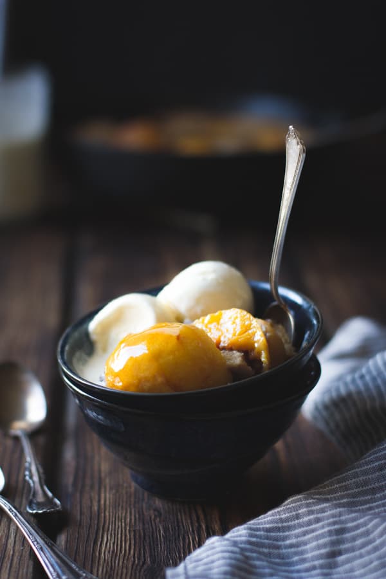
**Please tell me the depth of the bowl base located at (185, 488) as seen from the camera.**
About 0.509 m.

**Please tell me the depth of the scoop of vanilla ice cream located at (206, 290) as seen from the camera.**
About 0.534 m.

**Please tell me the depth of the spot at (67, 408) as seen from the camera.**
About 0.619 m.

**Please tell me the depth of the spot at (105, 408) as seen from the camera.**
About 0.474 m.

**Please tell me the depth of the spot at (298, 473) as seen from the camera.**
About 0.544 m.

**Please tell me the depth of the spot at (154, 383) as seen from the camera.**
About 0.469 m.

